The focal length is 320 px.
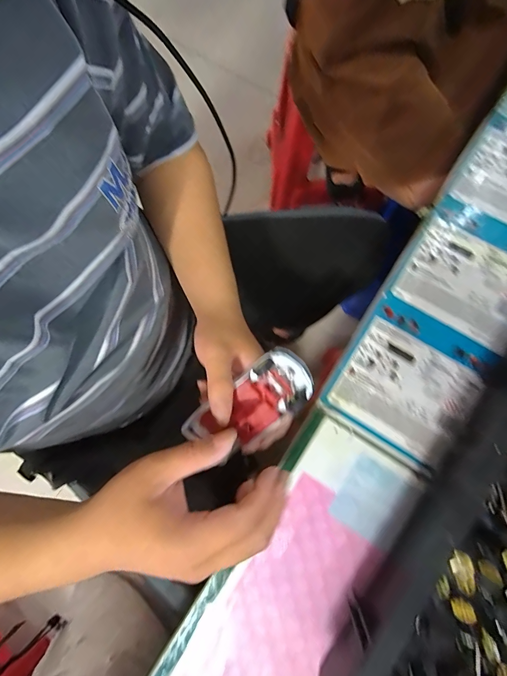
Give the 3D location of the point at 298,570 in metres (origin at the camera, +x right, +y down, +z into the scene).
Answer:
(0.044, 0.228, 0.313)

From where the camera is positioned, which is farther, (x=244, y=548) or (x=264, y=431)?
(x=264, y=431)

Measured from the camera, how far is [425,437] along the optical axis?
331 millimetres

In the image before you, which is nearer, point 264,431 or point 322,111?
point 264,431

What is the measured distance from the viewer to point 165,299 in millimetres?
349

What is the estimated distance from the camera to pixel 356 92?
23.70 inches

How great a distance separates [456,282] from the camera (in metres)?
0.358

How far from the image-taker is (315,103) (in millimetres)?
675

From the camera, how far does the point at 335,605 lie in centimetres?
30.3

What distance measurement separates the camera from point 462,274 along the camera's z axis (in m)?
0.360

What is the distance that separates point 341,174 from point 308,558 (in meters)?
0.917

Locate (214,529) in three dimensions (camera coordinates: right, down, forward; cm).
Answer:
(-2.5, 12.5, 20.7)

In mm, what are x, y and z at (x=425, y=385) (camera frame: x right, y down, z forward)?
(184, 50, 341)

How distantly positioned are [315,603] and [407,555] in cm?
10.0

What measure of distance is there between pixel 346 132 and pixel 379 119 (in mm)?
69

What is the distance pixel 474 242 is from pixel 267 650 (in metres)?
0.475

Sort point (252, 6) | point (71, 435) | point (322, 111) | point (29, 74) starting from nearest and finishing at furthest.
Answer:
point (29, 74) → point (71, 435) → point (322, 111) → point (252, 6)

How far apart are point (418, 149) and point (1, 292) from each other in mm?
698

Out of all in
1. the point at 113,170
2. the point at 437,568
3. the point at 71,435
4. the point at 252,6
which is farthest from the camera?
the point at 252,6

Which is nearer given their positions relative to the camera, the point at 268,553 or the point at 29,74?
the point at 29,74

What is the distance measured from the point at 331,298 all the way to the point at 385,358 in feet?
0.597

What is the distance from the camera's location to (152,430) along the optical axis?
0.461 metres

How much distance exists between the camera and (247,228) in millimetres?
512
